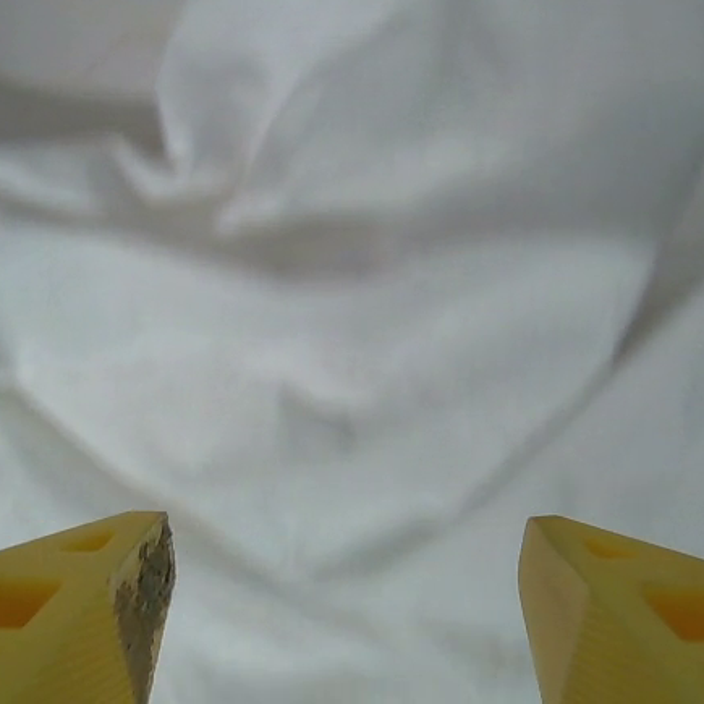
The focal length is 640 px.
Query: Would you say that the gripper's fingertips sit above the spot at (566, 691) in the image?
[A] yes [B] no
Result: A
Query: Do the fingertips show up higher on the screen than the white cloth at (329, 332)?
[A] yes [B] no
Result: B
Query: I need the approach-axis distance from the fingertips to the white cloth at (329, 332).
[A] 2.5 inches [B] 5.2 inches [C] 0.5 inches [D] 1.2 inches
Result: B
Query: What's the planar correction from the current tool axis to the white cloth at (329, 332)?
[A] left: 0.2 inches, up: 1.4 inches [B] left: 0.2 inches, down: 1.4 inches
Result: B
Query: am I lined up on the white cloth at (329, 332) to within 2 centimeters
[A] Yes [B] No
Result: B
